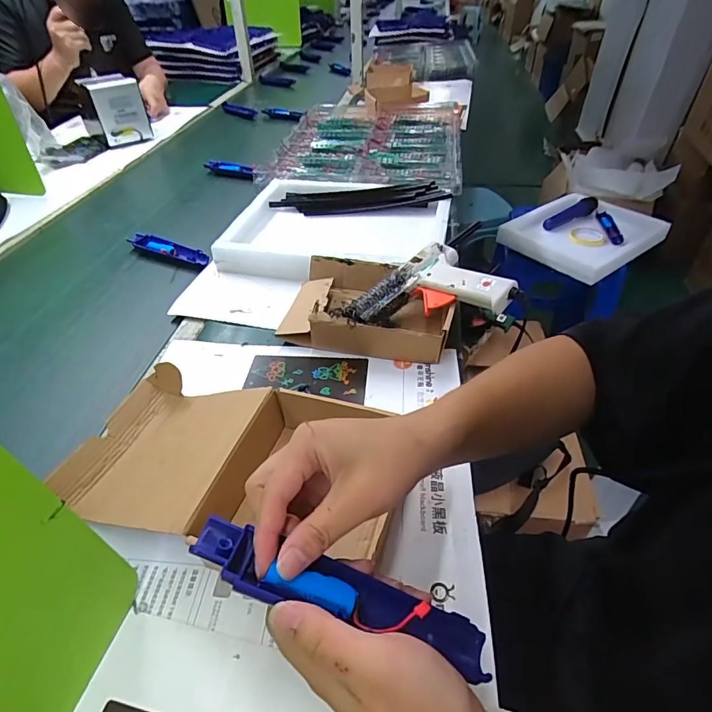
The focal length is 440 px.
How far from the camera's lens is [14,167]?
0.867m

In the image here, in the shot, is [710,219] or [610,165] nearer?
[710,219]

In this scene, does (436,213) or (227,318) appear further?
(436,213)

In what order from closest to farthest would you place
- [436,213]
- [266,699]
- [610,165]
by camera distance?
1. [266,699]
2. [436,213]
3. [610,165]

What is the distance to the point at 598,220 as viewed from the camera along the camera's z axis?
1.088 metres

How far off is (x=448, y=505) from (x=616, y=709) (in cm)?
19.1

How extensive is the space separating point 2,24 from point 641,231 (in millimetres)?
1646

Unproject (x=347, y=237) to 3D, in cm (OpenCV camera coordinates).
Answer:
(-1.7, -22.8, 85.1)

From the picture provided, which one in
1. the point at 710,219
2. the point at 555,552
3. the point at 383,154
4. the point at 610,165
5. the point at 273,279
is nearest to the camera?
the point at 555,552

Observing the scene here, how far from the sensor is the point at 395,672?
195mm

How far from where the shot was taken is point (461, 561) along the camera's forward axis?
36.2 centimetres

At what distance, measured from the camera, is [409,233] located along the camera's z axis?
82.5cm

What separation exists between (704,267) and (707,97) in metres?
0.531

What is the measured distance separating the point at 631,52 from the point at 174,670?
7.379ft

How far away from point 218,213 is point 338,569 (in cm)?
84.2

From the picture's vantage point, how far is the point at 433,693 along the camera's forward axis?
0.634ft

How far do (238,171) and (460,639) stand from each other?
3.220ft

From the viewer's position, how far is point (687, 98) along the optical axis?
155.4 centimetres

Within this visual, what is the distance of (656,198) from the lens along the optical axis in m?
1.539

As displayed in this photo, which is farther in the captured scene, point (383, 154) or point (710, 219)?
point (710, 219)

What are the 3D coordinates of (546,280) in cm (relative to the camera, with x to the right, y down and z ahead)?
(49.8, -19.7, 115.8)

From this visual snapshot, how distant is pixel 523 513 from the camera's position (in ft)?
2.618

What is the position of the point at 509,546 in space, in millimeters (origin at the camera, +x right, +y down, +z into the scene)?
(180, 224, 521)
